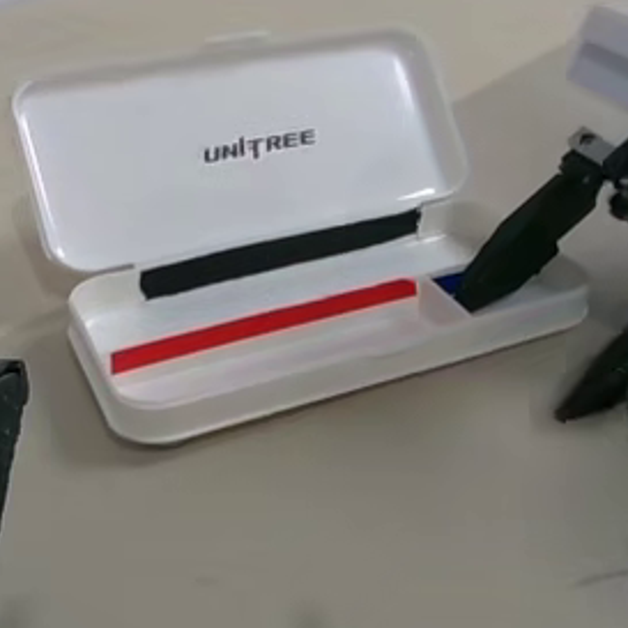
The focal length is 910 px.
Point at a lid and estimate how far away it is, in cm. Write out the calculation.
Location: (221, 146)
Edge pixels: (33, 184), (446, 102)
Size in the image = √((446 − 33)² + (184 − 102)²) = 421 px
Actual size ≈ 18.9 cm
Depth = focal length × actual size ÷ size in the image = 910 × 18.9 ÷ 421 = 40.9 cm
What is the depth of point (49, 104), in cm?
36.6
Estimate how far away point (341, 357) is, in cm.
31.9
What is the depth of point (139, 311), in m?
0.369
